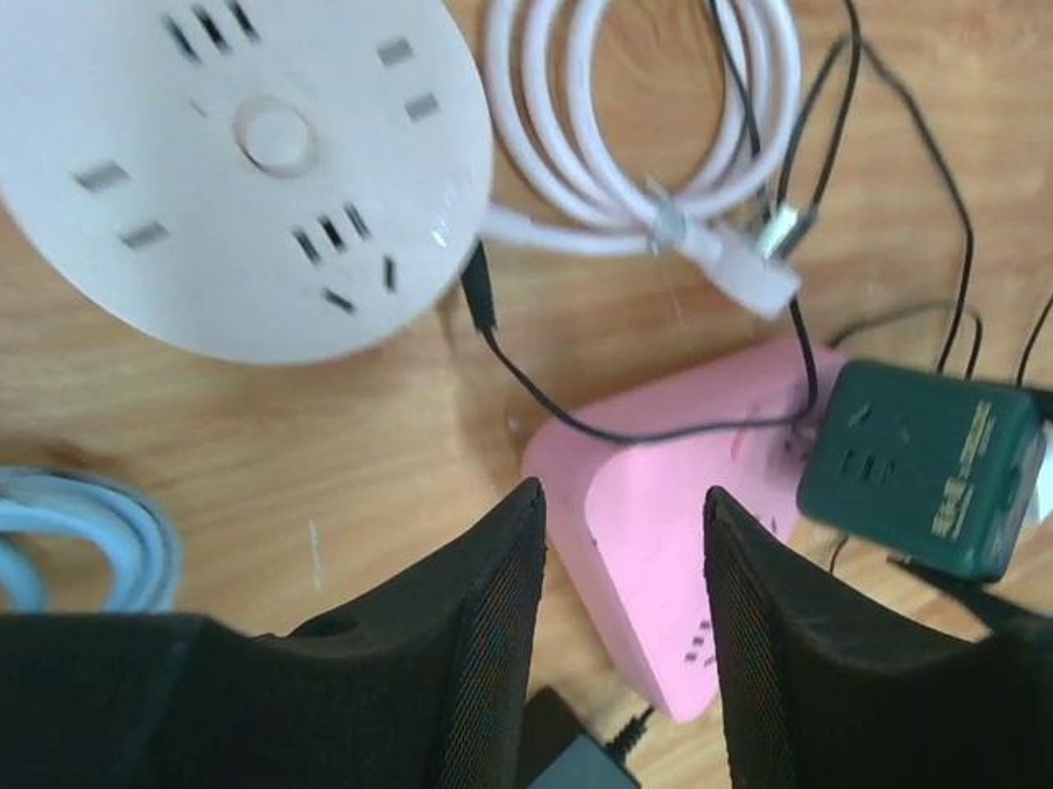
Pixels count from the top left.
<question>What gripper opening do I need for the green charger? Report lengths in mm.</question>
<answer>66</answer>
